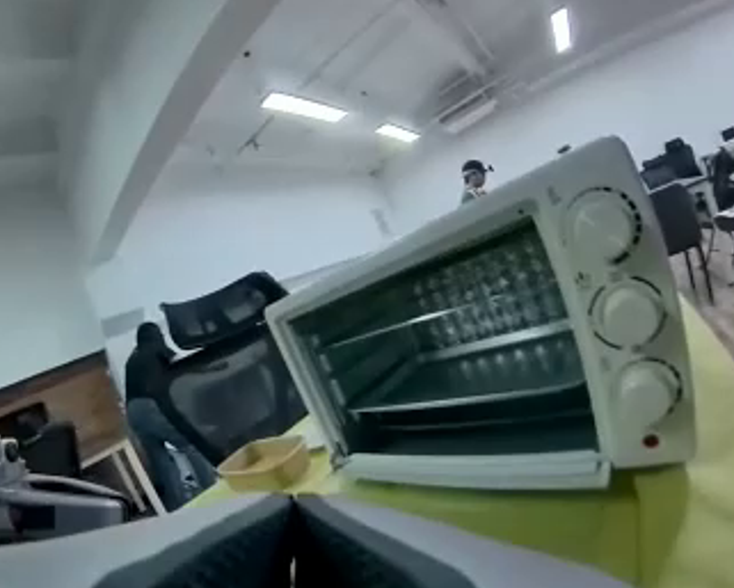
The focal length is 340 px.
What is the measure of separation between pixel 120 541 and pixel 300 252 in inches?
176.18

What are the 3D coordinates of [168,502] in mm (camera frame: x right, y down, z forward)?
(-1289, 1407, 1807)

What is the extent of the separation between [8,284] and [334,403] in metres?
3.079

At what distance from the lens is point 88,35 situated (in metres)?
1.460

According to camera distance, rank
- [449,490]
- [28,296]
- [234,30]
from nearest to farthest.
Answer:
[449,490]
[234,30]
[28,296]

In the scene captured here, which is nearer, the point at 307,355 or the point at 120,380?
the point at 307,355

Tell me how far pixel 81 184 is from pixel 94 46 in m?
1.059

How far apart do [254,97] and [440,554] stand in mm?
3949

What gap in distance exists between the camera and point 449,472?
1.132 ft

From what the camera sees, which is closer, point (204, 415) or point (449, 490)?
point (449, 490)

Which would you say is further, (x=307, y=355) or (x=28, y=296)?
(x=28, y=296)

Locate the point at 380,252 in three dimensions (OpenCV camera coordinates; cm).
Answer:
(1.4, -3.9, 33.2)

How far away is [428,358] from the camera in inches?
23.14

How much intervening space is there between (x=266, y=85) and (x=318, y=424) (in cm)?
366.5

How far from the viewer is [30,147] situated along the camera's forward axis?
6.218 ft

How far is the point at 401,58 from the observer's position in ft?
12.660

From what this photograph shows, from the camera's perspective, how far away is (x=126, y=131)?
1524 mm

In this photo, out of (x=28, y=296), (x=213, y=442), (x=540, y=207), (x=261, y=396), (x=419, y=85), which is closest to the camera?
(x=540, y=207)

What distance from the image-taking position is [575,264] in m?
0.240

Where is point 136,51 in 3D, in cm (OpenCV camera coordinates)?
(-109.9, -127.8, 131.0)

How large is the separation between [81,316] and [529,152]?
20.765 feet

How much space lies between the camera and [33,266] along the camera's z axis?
2.014 m

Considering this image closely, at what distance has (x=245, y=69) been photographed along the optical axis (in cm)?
280.7
